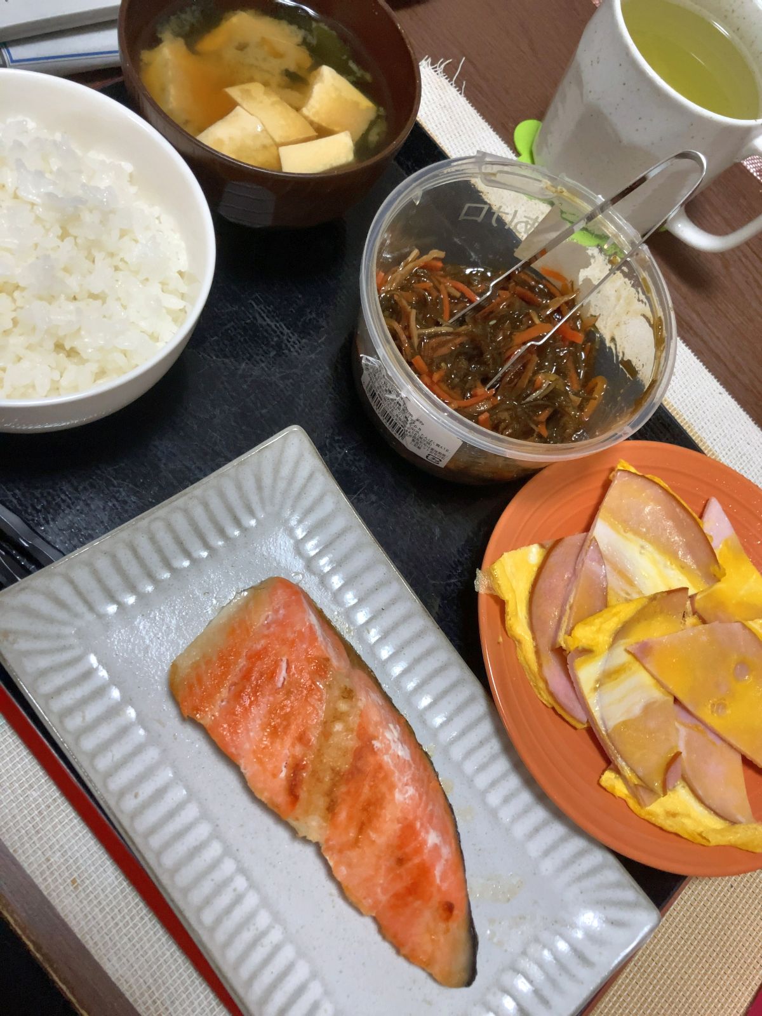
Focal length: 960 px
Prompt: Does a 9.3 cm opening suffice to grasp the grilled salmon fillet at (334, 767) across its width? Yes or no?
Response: Yes

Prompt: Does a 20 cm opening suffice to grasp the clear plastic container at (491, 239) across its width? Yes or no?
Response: Yes

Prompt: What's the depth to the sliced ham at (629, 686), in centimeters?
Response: The camera is 33.3 cm from the sliced ham at (629, 686).

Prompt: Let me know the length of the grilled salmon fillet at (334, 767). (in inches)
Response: I'd put the grilled salmon fillet at (334, 767) at 5.8 in.

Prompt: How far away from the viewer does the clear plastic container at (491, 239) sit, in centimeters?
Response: Depth: 37.9 cm.

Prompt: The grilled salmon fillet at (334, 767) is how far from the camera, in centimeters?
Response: I'd estimate 31.6 cm.

